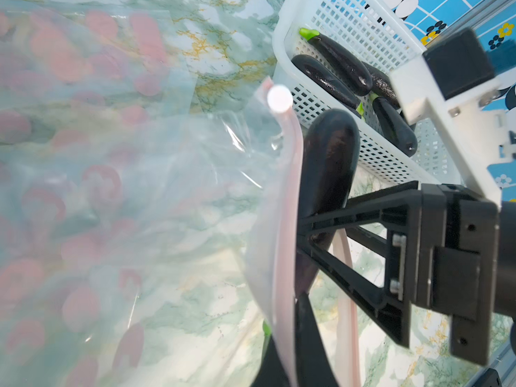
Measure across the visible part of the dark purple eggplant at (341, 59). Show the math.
Actual span: about 14.4 cm
Endpoints: (314, 29), (370, 91)
Span in the image = sqrt((370 - 314)^2 + (91 - 29)^2) = 84 px
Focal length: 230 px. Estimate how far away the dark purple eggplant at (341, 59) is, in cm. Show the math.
Depth = focal length * actual span / span in the image = 230 * 14.4 / 84 = 39.4 cm
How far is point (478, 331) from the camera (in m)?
0.094
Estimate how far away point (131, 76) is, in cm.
26.6
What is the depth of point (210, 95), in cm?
31.0
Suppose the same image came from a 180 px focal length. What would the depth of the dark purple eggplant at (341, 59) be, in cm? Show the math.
Depth = focal length * actual span / span in the image = 180 * 14.4 / 84 = 30.9 cm
